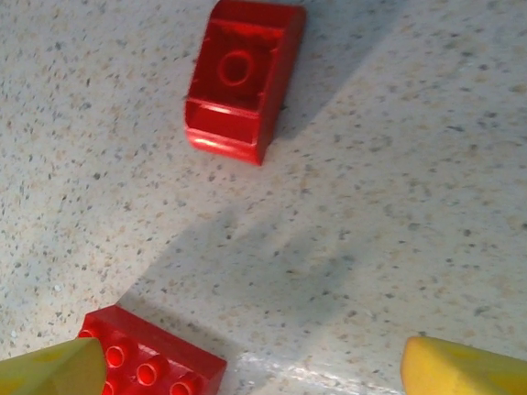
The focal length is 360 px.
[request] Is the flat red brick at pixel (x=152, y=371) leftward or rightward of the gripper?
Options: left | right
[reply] left
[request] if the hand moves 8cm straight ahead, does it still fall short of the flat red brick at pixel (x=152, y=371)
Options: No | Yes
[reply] No
